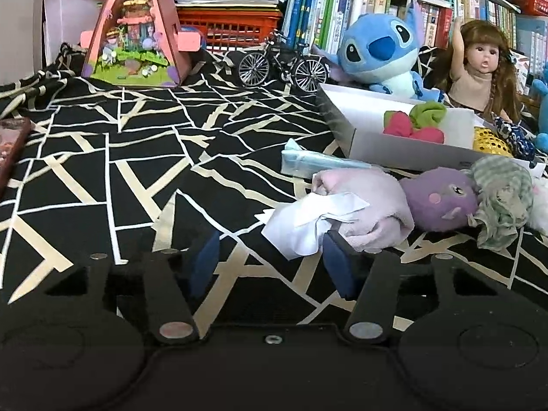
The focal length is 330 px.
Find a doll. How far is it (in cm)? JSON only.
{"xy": [476, 71], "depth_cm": 53.3}
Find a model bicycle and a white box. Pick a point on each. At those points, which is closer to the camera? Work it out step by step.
Model bicycle: at (305, 71), depth ≈ 60.5 cm
White box: at (351, 104), depth ≈ 51.5 cm
Comparison: 51.5 < 60.5
Closer to the camera: white box
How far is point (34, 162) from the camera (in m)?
0.239
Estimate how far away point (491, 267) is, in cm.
19.1
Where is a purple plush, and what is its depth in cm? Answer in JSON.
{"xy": [440, 196], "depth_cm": 21.9}
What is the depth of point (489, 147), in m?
0.348
